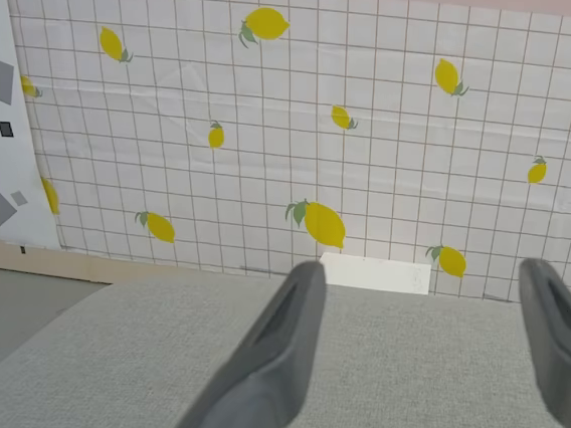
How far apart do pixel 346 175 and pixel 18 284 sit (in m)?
0.808

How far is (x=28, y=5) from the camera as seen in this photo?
986 millimetres

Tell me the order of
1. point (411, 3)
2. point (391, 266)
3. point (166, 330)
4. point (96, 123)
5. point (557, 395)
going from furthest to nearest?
1. point (96, 123)
2. point (391, 266)
3. point (411, 3)
4. point (166, 330)
5. point (557, 395)

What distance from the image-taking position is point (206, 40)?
0.909m

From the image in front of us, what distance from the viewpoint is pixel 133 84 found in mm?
986

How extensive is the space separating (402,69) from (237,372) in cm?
81.5

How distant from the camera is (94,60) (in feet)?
3.252

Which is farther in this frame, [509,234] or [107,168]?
[107,168]

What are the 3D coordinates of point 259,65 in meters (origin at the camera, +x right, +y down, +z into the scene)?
(-0.040, -0.257, 0.895)

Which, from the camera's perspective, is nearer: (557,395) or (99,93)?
(557,395)

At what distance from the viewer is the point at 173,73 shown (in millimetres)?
953

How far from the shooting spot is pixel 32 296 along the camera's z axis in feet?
3.936

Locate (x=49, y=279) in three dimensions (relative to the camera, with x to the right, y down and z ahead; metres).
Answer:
(-0.530, 0.154, 1.258)

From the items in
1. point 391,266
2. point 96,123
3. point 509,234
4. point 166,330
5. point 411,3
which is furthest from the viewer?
point 96,123

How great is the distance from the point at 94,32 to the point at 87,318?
68.2 cm

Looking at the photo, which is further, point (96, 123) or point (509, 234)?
point (96, 123)

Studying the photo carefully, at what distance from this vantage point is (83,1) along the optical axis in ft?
3.120

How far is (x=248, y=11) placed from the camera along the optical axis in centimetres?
86.6

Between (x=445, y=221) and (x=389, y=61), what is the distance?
0.307m

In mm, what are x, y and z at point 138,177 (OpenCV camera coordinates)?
(-283, -71, 1063)

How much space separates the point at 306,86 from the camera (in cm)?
88.4

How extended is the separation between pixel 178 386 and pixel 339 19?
67.0 cm

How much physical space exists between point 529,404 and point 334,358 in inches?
5.42
